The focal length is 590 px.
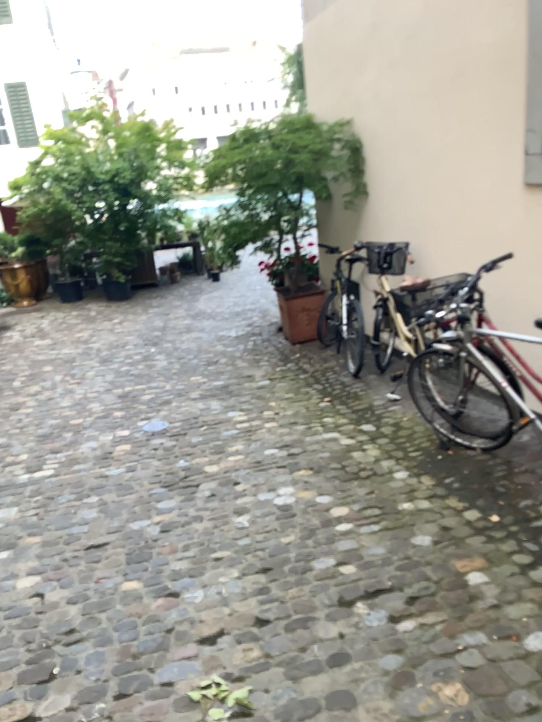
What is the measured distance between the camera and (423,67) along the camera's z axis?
4.12 m

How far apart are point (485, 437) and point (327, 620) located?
1794 mm

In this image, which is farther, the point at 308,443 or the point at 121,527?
the point at 308,443

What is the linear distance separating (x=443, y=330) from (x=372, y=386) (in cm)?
164

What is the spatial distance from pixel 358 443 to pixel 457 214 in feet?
5.54

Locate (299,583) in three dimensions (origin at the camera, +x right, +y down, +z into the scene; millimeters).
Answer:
(121, 945, 2420)

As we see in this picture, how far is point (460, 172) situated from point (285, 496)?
239 cm

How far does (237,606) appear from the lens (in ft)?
7.62

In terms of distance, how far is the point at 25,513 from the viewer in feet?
10.7

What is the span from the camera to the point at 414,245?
15.4 feet

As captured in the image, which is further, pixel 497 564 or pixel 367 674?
pixel 497 564

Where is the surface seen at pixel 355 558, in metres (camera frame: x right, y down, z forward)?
(0.37, 0.89, 2.56)

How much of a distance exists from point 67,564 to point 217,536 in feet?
2.28

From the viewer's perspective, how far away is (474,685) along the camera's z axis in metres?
1.84

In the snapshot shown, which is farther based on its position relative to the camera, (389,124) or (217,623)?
(389,124)

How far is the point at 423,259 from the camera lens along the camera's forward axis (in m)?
4.60

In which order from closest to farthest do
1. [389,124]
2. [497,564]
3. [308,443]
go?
[497,564]
[308,443]
[389,124]

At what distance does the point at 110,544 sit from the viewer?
286 centimetres

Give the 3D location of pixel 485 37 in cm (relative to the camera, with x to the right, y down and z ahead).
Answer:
(125, -184, 344)

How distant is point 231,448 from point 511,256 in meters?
2.11

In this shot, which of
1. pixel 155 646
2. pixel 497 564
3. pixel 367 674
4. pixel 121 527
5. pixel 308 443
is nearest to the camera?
pixel 367 674

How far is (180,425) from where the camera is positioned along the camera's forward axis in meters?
4.37

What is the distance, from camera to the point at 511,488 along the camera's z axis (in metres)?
2.99
